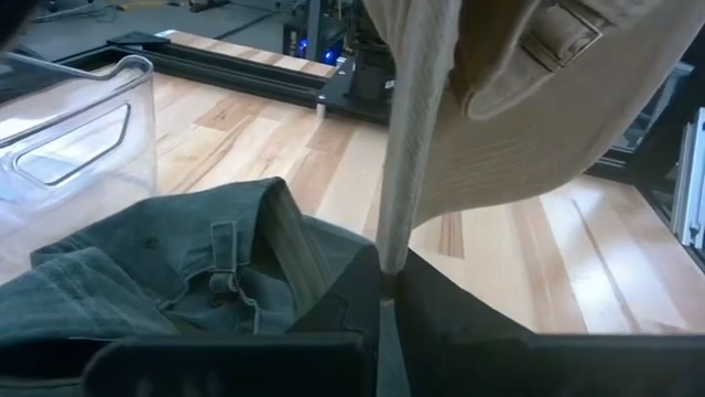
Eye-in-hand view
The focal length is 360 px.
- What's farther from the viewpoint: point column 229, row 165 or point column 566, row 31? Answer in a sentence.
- Point column 229, row 165 sits farther back.
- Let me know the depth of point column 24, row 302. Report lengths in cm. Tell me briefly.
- Maybe 11.2 centimetres.
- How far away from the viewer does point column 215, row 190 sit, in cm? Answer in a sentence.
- I'd say 23.6 centimetres.
